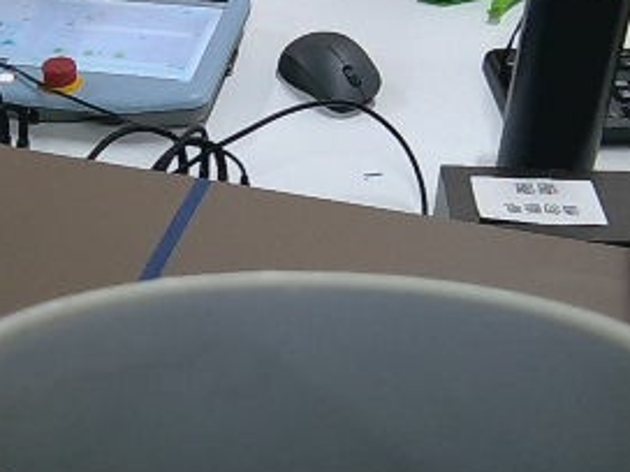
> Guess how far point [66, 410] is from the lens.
Seen from the camera, point [66, 410] lies at a depth of 13.9 cm.
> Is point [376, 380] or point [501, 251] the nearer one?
Looking at point [376, 380] and point [501, 251], what sits nearer the lens is point [376, 380].
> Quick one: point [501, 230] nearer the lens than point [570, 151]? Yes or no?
yes
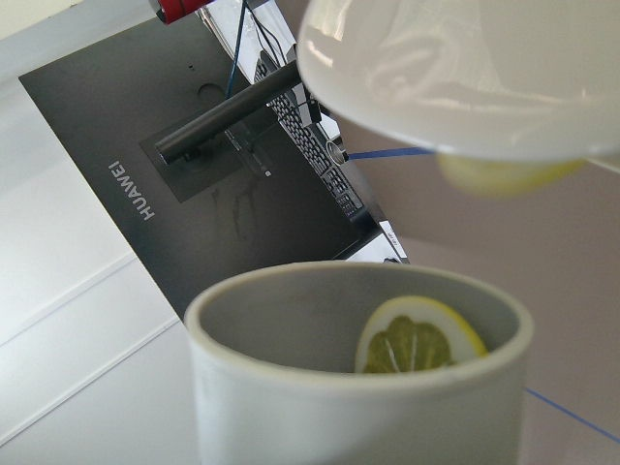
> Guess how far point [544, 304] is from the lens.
Seen from the camera, point [544, 304] lies at a depth of 49.8 cm.
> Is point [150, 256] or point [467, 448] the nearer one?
Looking at point [150, 256] and point [467, 448], what sits nearer the lens is point [467, 448].
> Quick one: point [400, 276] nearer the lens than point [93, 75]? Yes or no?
yes
